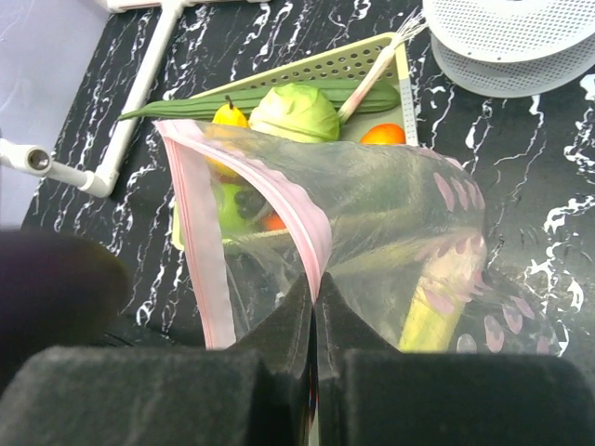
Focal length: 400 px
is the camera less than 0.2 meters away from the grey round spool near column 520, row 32 No.
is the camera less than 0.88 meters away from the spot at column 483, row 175 Yes.
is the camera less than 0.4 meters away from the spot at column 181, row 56 No.
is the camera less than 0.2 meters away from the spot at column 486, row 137 No.
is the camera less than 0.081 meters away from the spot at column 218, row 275 No.
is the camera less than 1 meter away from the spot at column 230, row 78 Yes.
